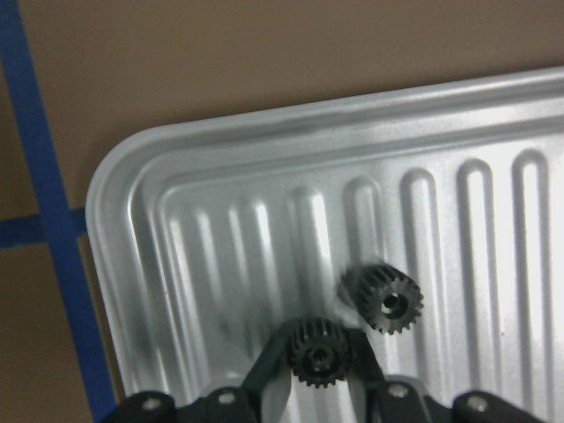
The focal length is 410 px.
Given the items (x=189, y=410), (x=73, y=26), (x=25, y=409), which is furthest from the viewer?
(x=25, y=409)

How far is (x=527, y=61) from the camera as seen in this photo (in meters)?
0.146

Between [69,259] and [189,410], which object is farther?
[69,259]

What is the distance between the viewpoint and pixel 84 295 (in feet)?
0.498

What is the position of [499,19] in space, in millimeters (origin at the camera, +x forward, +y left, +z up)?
(143, -75, 67)

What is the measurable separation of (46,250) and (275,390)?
9.6 centimetres

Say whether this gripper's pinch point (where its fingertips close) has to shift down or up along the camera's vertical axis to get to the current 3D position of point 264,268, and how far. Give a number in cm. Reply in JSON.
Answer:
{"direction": "up", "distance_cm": 3.7}

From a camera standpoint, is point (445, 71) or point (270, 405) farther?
point (445, 71)

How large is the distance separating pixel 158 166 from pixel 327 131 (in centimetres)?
6.1

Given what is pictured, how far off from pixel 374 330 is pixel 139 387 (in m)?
0.091

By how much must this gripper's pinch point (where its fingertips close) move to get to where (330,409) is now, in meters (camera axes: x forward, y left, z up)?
(0.003, -0.007, -0.021)

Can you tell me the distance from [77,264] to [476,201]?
14.8cm

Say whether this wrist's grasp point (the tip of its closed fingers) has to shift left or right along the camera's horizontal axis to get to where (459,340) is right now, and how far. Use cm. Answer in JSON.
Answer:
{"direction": "right", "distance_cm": 5.7}

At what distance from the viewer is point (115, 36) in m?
0.138

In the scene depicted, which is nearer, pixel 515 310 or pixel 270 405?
pixel 270 405

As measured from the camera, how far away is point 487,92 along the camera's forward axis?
0.142 meters

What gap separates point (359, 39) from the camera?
0.142m

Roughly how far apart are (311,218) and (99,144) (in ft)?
0.260

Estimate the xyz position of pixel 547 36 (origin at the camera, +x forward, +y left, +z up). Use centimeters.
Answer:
(14.4, -9.4, 6.2)

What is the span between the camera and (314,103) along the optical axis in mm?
140

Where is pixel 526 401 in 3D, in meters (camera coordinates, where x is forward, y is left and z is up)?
(0.166, -0.099, -0.078)

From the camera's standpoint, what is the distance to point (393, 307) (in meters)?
0.146

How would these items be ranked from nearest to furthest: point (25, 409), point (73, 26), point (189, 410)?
point (189, 410), point (73, 26), point (25, 409)

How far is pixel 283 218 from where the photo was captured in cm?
14.9

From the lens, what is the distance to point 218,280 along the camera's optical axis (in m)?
0.152

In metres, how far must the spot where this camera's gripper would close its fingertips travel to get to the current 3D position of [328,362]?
0.014
